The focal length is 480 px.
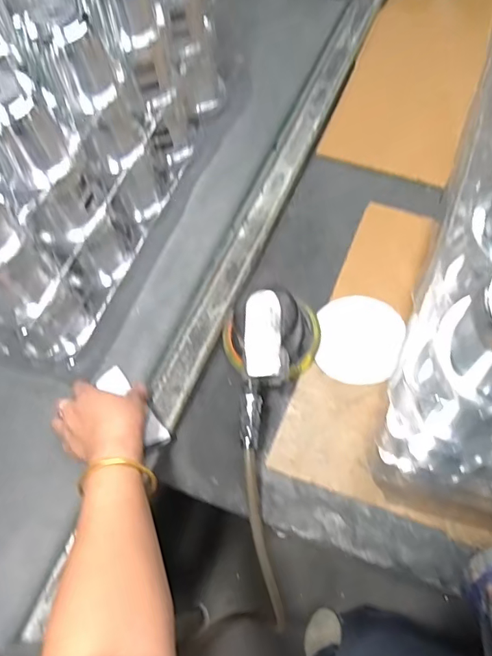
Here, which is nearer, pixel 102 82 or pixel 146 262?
pixel 102 82

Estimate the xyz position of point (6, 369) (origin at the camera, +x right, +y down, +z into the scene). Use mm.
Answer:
(-276, 57, 592)

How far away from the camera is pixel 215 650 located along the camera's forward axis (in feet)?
3.543

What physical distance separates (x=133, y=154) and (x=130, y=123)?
0.113 feet

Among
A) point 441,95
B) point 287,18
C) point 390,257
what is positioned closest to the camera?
point 390,257

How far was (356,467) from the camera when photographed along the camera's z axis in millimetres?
517

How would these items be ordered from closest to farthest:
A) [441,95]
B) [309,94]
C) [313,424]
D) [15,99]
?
[15,99] < [313,424] < [441,95] < [309,94]

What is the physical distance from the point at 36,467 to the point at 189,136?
0.502 m

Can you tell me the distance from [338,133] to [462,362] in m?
0.594

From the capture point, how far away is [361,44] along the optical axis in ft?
2.899

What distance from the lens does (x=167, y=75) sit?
26.76 inches

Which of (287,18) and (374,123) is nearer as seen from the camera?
(374,123)

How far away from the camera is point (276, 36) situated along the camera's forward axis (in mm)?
949

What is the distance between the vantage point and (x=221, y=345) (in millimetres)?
609

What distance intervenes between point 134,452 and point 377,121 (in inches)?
24.60

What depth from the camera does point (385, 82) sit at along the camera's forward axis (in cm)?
81.1

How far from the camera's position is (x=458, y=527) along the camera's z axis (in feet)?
1.550

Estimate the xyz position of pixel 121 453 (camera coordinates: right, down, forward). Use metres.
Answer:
(-0.112, 0.118, 0.441)

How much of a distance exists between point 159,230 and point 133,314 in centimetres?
12.5

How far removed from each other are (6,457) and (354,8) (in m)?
0.918

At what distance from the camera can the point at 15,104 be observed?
0.489 m

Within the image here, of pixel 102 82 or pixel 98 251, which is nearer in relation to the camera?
pixel 102 82

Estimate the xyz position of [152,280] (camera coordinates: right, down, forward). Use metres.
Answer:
(-0.115, -0.052, 0.654)
